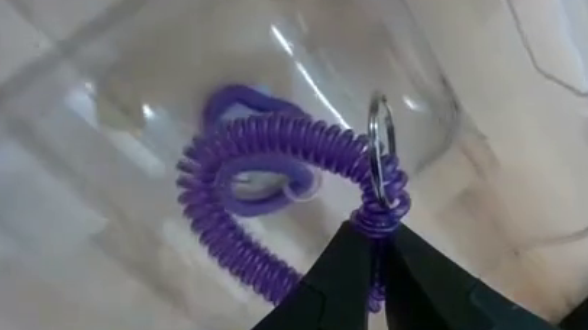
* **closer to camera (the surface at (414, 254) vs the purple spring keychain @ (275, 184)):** the surface at (414, 254)
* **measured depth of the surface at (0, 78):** 19.9 centimetres
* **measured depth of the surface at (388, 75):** 22.4 centimetres
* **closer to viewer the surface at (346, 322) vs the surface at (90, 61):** the surface at (346, 322)
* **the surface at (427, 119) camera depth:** 23.3 centimetres
